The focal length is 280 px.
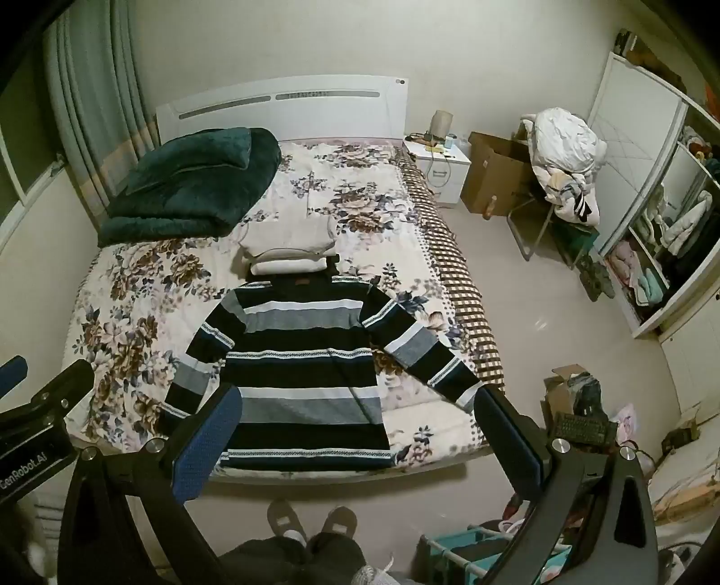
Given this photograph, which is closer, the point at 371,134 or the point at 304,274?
the point at 304,274

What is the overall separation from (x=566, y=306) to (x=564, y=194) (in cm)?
77.9

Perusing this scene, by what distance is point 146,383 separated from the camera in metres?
0.666

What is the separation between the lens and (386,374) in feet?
2.471

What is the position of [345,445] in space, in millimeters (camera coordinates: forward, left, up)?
(644, 28, -350)

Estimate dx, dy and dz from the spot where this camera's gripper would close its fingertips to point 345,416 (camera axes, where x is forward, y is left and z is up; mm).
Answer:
(551, 29, -246)

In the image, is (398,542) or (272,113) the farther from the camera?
(272,113)

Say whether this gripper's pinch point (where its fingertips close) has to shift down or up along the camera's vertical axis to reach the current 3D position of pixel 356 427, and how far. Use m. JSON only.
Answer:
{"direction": "down", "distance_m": 0.274}

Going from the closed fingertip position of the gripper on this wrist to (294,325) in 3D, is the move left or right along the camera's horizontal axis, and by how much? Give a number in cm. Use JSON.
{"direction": "left", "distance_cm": 18.6}

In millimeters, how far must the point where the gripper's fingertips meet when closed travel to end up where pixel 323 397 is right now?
613

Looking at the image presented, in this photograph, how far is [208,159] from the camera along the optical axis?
1044mm

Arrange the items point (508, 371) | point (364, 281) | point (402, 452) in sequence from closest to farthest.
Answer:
point (402, 452), point (364, 281), point (508, 371)

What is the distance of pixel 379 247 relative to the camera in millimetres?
1018

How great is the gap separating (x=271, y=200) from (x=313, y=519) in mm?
1390

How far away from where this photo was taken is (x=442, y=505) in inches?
35.07

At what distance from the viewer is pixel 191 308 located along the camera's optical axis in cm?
83.0

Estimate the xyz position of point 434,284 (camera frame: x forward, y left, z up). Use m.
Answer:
(0.928, -0.267, 0.078)

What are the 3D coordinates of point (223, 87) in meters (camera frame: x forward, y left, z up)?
(1.229, 0.876, 1.446)

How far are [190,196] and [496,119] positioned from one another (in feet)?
7.135

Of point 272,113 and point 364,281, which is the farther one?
point 272,113

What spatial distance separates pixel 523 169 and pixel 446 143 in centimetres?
60.2

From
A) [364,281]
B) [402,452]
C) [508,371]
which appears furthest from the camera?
[508,371]

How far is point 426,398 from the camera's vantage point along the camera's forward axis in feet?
2.393

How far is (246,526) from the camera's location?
2.616 ft

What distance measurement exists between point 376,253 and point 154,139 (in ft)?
6.311

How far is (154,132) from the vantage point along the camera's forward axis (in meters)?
1.319

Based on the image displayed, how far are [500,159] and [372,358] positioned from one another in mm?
1703
